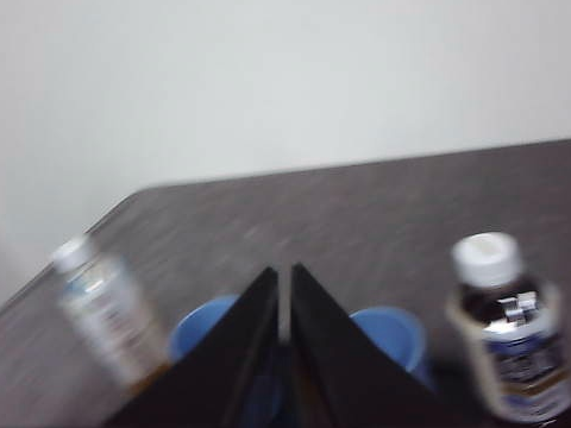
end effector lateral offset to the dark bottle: 5 inches to the right.
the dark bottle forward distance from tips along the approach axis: 5 inches.
